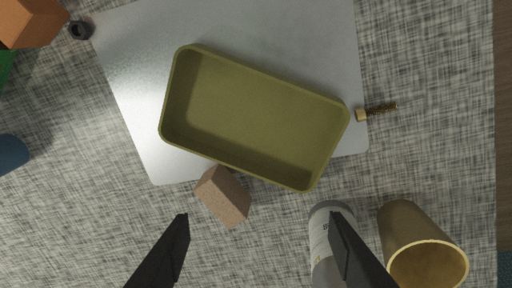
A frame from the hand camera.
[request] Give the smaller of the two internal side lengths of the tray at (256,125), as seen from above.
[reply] 110 mm
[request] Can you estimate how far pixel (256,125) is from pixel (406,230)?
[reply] 198 mm
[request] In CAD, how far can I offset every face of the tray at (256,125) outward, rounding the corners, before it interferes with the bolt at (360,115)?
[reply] 8 mm
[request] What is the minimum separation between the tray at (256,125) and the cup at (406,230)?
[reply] 93 mm
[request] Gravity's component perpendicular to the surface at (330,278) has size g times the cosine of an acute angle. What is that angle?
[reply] 62 degrees
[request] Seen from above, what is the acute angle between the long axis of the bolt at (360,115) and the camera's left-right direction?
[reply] 18 degrees
